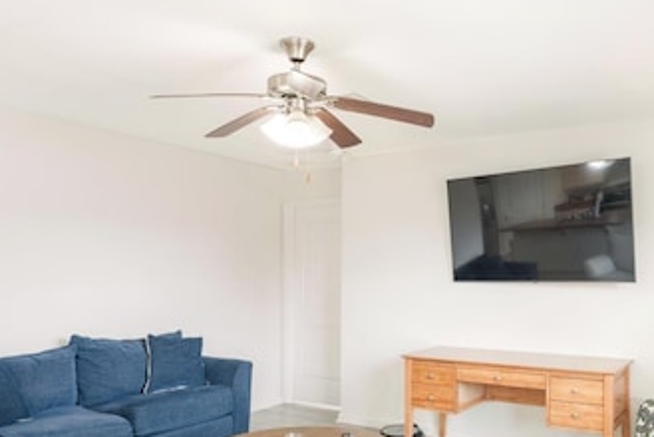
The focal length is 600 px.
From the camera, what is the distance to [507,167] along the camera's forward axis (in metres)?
4.50

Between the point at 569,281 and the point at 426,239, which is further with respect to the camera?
the point at 426,239

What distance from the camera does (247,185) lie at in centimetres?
596

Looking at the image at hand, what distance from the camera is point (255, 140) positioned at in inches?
199

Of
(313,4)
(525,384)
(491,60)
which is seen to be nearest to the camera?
(313,4)

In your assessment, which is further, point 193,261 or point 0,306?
point 193,261

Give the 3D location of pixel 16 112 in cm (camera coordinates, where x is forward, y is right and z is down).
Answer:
(438, -200, -66)

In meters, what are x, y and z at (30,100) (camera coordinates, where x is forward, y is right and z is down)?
(4.11, -1.79, -0.70)

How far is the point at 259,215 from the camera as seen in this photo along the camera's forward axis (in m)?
6.06

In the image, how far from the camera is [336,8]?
2.58 m

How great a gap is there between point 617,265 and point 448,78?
1.75m

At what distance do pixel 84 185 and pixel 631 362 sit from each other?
13.4 ft

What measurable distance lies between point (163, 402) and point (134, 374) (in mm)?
465

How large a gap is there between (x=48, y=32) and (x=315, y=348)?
3.85m

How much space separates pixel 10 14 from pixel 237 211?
3.15 meters

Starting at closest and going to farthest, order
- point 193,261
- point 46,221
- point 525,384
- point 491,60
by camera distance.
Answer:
point 491,60
point 525,384
point 46,221
point 193,261

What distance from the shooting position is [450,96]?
11.9 feet

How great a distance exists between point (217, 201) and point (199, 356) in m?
1.54

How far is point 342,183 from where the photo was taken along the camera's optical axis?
5506 mm

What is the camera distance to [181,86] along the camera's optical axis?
3685 mm

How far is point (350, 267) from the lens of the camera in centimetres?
535

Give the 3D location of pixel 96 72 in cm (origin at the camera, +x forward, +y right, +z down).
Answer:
(350, -119, -75)

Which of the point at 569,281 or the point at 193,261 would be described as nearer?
the point at 569,281
